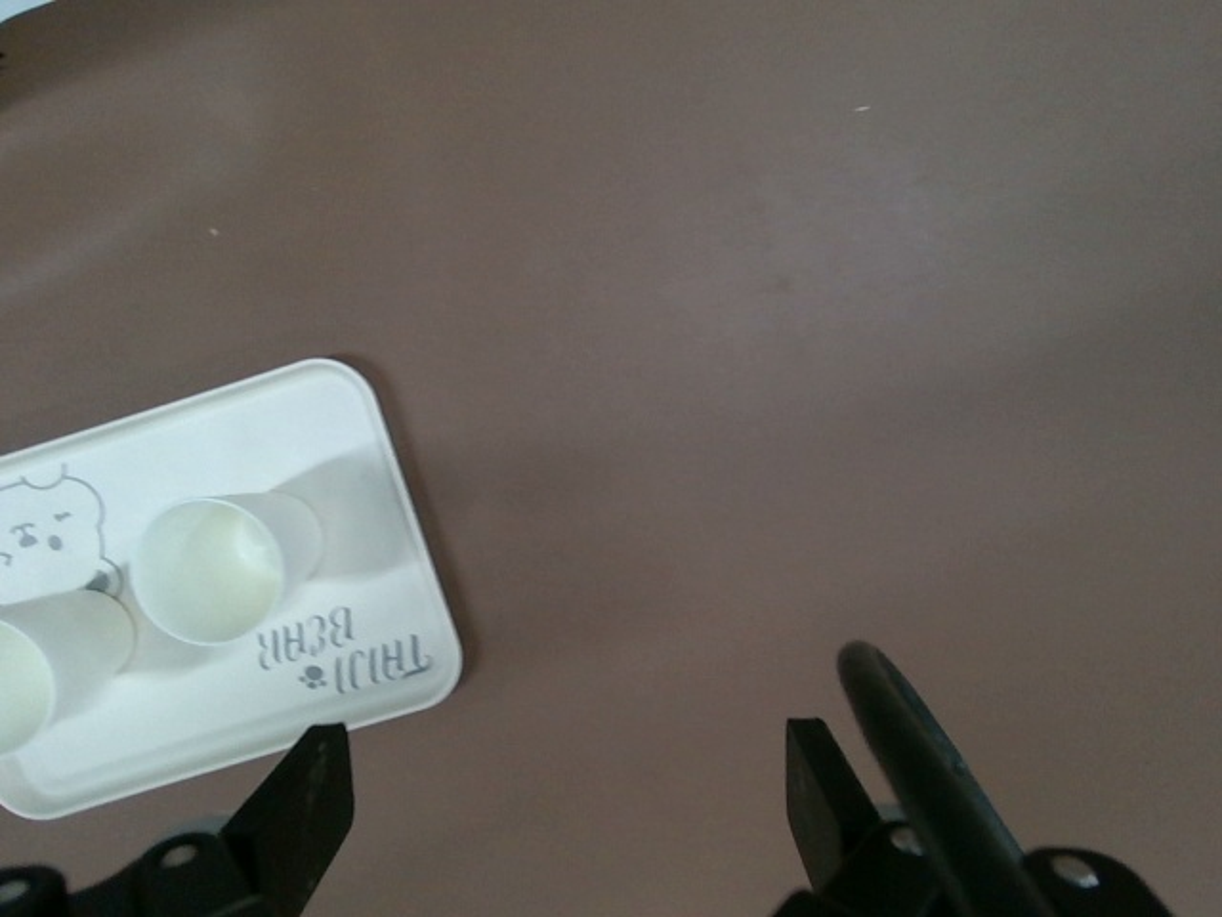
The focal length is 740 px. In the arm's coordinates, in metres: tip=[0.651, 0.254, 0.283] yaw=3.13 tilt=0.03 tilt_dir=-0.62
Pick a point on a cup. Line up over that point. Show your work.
Cup: at (218, 562)
Spot straight below the gripper: (604, 513)
Offset right in the picture ≈ -0.223 m
Offset up in the picture ≈ -0.022 m
Picture right, in the arm's axes = (cos(yaw), sin(yaw)) = (cos(3.13), sin(3.13)) = (-1.000, 0.012)
Picture up, in the arm's axes = (-sin(yaw), cos(yaw)) = (-0.012, -1.000)
Move = offset right × picture right + offset up × picture up = -0.223 × (-1.000, 0.012) + (-0.022) × (-0.012, -1.000) = (0.223, 0.019) m
Goal = tip + move = (0.651, 0.254) + (0.223, 0.019) = (0.874, 0.273) m
Distance to move = √(0.223² + 0.019²) = 0.224 m
Lined up to begin with (within 0.02 m)? 0.224 ≥ 0.02, so no
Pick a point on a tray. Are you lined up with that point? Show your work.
Tray: at (363, 650)
Spot straight below the gripper: (604, 513)
Offset right in the picture ≈ -0.150 m
Offset up in the picture ≈ -0.084 m
Picture right, in the arm's axes = (cos(yaw), sin(yaw)) = (cos(3.13), sin(3.13)) = (-1.000, 0.012)
Picture up, in the arm's axes = (-sin(yaw), cos(yaw)) = (-0.012, -1.000)
Move = offset right × picture right + offset up × picture up = -0.150 × (-1.000, 0.012) + (-0.084) × (-0.012, -1.000) = (0.151, 0.082) m
Goal = tip + move = (0.651, 0.254) + (0.151, 0.082) = (0.802, 0.336) m
Distance to move = √(0.151² + 0.082²) = 0.172 m
Lined up (within 0.02 m)? 0.172 ≥ 0.02, so no
